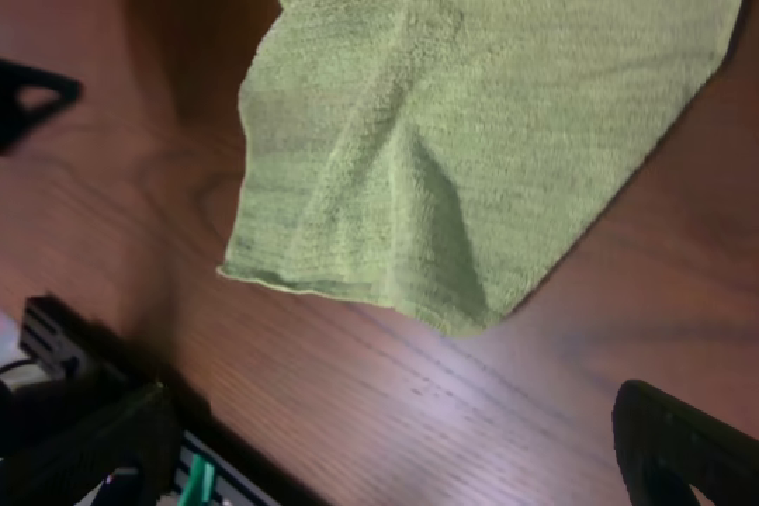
How should I move, left or right, to get my gripper in line with the green cloth at (454, 120)? Use a full sentence.

In the photo, the green cloth at (454, 120) is found to the right of the gripper.

What is the forward (approach-axis) distance from the jaw tips to the green cloth at (454, 120)? Use a full sentence.

In the pointing direction, the distance still to close between the jaws and the green cloth at (454, 120) is 194mm.

State the up/down offset of the green cloth at (454, 120) from the gripper's pointing line in the gripper frame. Use a full sentence.

From the hand camera's perspective, the green cloth at (454, 120) is offset from the gripper centerline by 31mm up.

